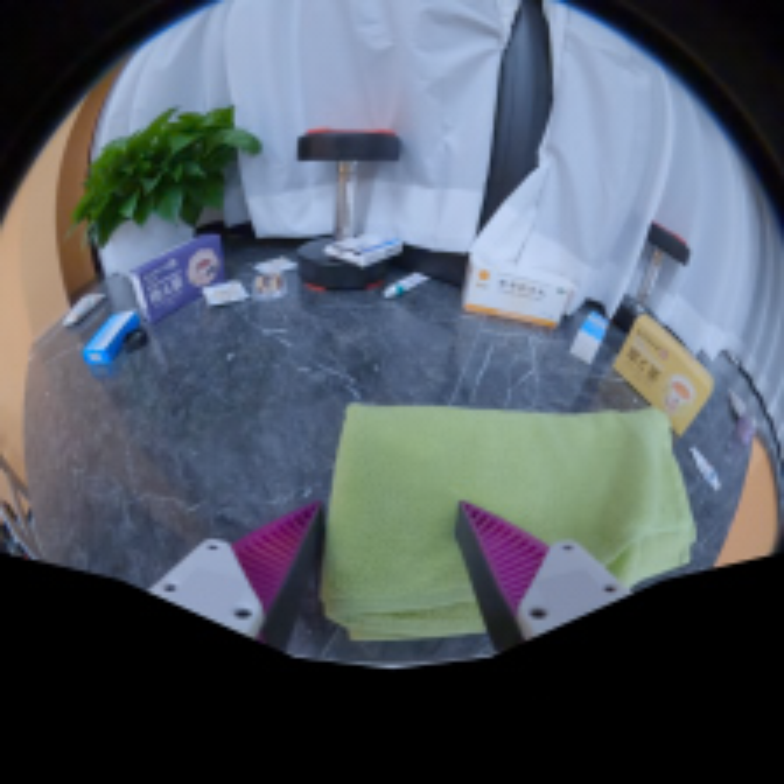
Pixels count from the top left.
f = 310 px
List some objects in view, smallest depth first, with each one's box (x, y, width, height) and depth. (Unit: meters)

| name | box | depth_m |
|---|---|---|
| black red stool | [298, 130, 101, 160] | 0.317 |
| blue white small box | [570, 312, 39, 52] | 0.388 |
| purple box | [130, 234, 94, 88] | 0.390 |
| blue white small box | [326, 234, 76, 32] | 0.421 |
| white orange box | [462, 259, 112, 70] | 0.423 |

